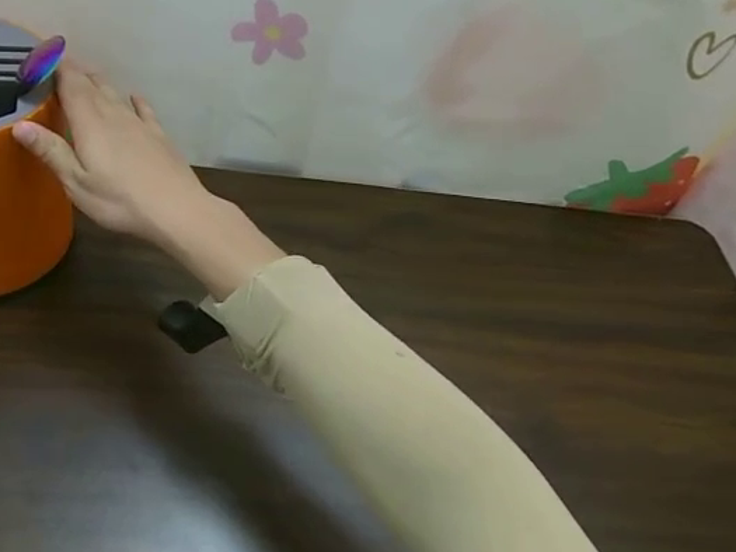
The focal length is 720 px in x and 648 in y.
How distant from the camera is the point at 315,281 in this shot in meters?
0.410

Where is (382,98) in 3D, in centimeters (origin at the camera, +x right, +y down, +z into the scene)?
(1.3, -18.3, 66.1)

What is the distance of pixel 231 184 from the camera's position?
0.748 meters

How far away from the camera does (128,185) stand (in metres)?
0.415

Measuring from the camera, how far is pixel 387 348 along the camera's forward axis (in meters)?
0.390

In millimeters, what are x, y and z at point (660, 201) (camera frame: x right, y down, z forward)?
(305, -91, 815)

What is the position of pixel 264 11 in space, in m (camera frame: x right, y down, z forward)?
(-0.088, -0.254, 0.594)

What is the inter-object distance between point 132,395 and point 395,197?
0.356 meters

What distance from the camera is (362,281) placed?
678mm

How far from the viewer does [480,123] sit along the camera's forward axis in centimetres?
69.4

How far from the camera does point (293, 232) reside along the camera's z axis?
27.90 inches

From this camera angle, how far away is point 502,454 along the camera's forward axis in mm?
371

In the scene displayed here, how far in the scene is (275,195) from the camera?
0.741 metres
